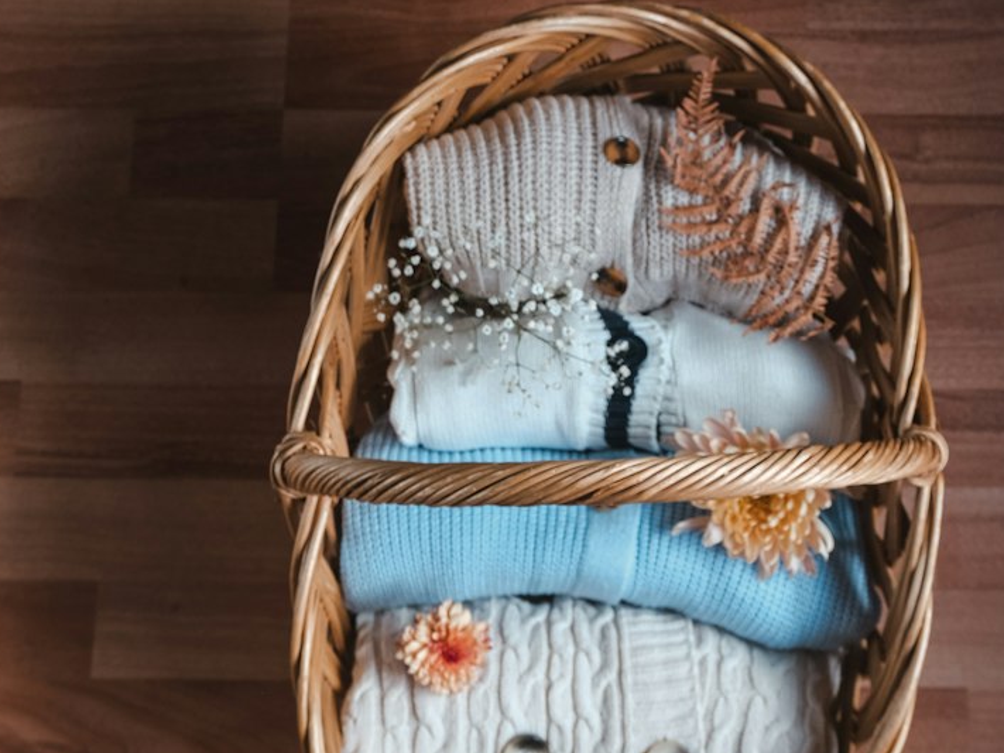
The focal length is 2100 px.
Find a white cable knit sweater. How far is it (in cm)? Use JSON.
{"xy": [598, 719], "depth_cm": 102.7}
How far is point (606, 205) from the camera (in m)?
1.046
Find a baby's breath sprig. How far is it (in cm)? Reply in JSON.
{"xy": [497, 314], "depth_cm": 107.4}
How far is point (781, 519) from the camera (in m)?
1.017
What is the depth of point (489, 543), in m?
1.032
